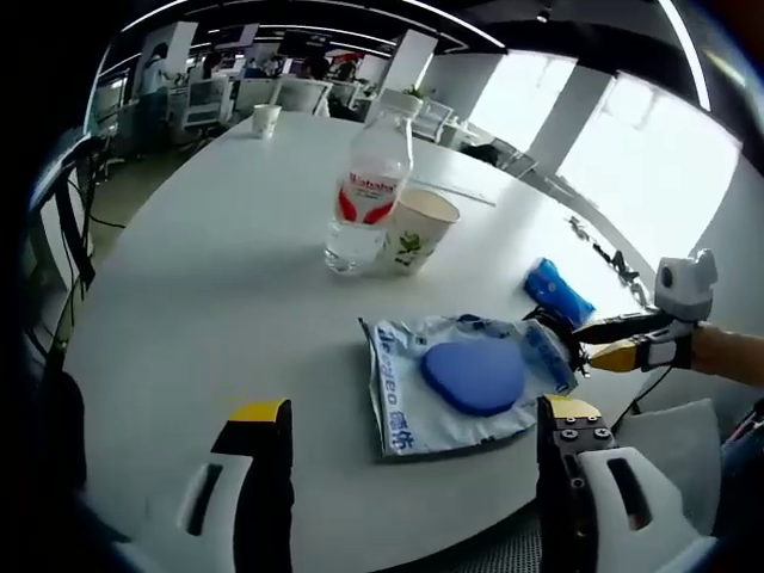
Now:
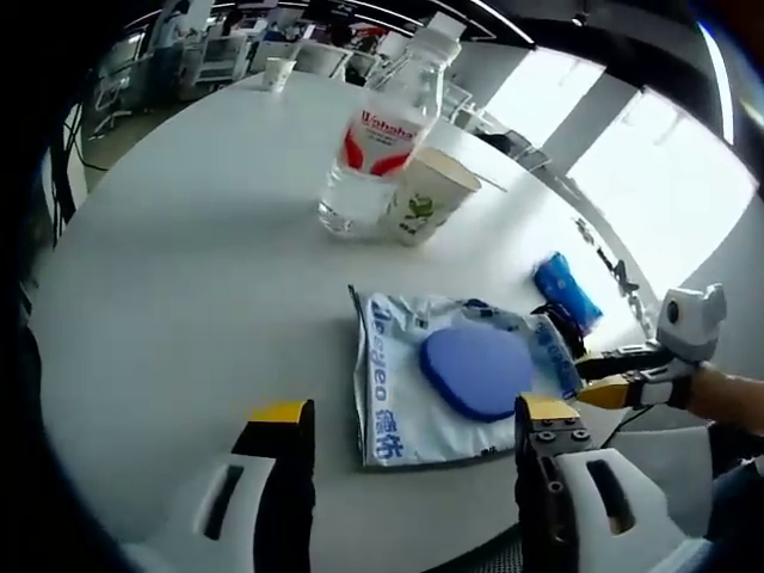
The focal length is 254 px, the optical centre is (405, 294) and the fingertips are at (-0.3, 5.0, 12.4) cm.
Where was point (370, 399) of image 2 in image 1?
[384, 404]
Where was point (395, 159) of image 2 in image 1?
[382, 208]
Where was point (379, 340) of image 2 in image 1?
[386, 358]
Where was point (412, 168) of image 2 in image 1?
[398, 211]
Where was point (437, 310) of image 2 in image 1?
[433, 329]
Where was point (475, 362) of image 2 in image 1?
[470, 367]
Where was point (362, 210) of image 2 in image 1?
[361, 252]
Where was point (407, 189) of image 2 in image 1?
[397, 228]
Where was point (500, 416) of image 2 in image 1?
[496, 410]
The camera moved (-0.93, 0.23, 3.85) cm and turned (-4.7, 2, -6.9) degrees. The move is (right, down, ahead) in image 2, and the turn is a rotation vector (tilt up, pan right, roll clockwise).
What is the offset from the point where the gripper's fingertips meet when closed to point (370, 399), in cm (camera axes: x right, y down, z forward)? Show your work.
Match in image 1: (384, 404)
Lens distortion: too large to triangulate
Depth ≈ 12.4 cm
Right of the camera ≈ -1.8 cm
Down from the camera ≈ 5.5 cm
Offset = (right, down, depth) - fingertips = (-1.8, 5.5, 12.4) - (-0.3, 5.0, 12.4) = (-1.5, 0.5, 0.0) cm
Would closing now pinch that exact spot? yes
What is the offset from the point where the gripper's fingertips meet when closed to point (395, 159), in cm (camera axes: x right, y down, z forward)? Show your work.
Match in image 1: (382, 208)
Lens distortion: too large to triangulate
Depth ≈ 15.2 cm
Right of the camera ≈ -0.6 cm
Down from the camera ≈ -9.0 cm
Offset = (right, down, depth) - fingertips = (-0.6, -9.0, 15.2) - (-0.3, 5.0, 12.4) = (-0.3, -14.0, 2.8) cm
Would closing now pinch that exact spot? no
